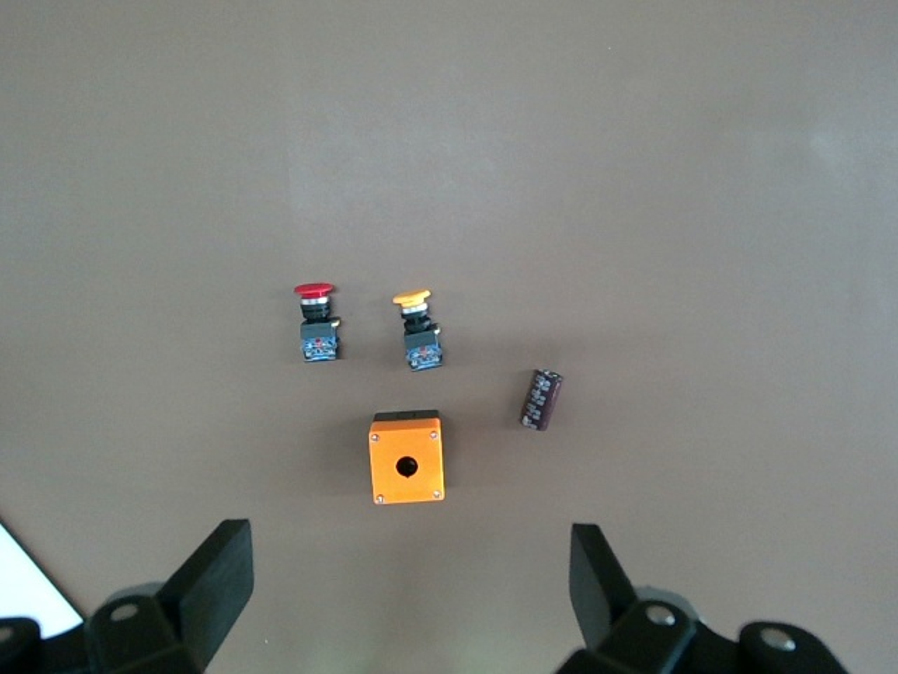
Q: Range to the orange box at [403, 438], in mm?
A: 541
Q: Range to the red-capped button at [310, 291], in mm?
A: 544
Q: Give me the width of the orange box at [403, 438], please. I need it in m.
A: 0.070
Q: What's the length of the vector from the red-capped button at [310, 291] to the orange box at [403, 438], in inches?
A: 6.9
